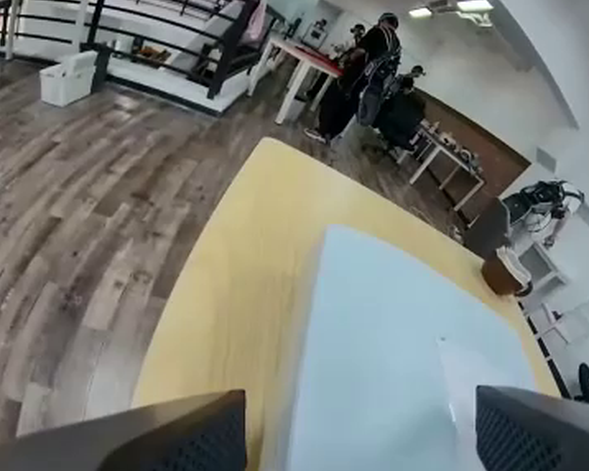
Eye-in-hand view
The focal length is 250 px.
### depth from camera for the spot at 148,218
1184 mm from the camera.

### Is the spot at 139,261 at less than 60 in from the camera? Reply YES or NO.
YES.

